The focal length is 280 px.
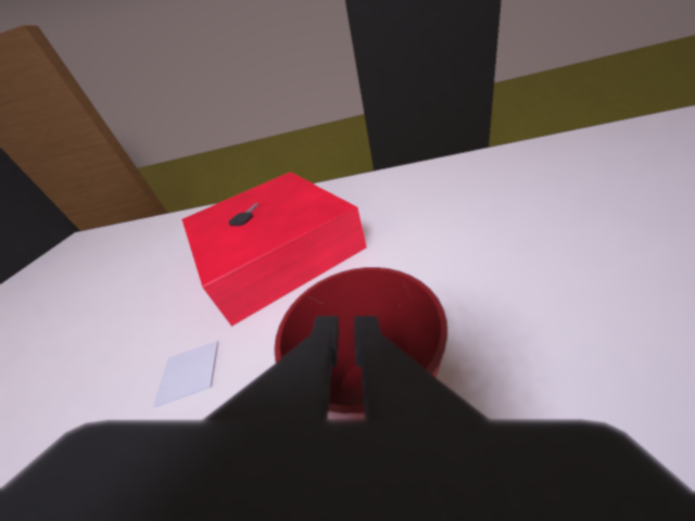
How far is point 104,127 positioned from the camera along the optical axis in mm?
1372

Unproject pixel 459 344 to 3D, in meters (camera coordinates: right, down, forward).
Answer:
(0.082, 0.061, 0.204)

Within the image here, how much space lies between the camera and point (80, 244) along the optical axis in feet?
1.739

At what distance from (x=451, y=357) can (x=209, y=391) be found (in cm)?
18.6

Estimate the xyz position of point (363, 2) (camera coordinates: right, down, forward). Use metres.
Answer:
(0.078, -1.280, 1.395)

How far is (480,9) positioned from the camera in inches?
55.05

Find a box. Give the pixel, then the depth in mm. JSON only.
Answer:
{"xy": [270, 243], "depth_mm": 268}

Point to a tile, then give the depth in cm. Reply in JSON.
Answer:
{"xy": [187, 373], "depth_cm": 23.5}

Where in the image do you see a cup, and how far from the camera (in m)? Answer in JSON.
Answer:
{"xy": [367, 295], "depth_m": 0.181}

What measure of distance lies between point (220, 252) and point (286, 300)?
0.259 ft

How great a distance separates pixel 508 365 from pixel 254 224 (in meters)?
0.265

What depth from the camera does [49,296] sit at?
39.8cm

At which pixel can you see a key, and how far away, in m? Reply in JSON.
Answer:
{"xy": [242, 217], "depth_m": 0.320}

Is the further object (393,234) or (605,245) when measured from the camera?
(393,234)

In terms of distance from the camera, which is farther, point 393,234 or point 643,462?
point 393,234

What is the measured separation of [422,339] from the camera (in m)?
0.164

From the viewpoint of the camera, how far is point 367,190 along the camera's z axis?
17.27 inches

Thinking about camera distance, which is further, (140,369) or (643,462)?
(140,369)

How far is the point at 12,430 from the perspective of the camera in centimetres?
23.3

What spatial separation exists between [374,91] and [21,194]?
1.598 meters

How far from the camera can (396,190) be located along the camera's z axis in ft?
1.367
